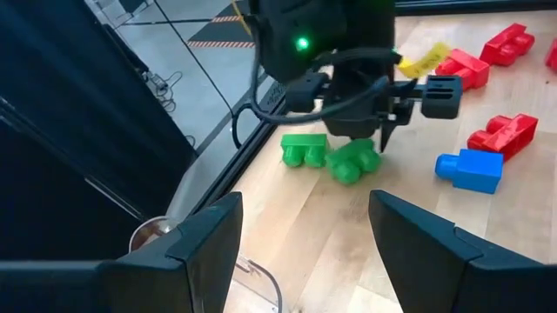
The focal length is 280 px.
- Which vertical edge of the frame is the closest one to the blue block @ [473, 169], right or left?
[A] left
[B] right
- B
- Printing this photo line by line beginning at the top, would the long red block @ [461, 64] start printing later than the green block @ [354, 160]?
[A] no
[B] yes
- A
- From the camera's view, does the blue block @ [473, 169] add to the count of things on the gripper's right side?
[A] no
[B] yes
- B
- Always grabbing the rightmost remaining item in view, which of the long red block @ [461, 64] or the green block @ [354, 160] gets picked second?
[A] the green block
[B] the long red block
- A
- Suppose this picture is shown in an ordinary, unmirrored preview. Does the long red block @ [461, 64] appear on the right or left side of the green block @ [354, 160]?
[A] right
[B] left
- A
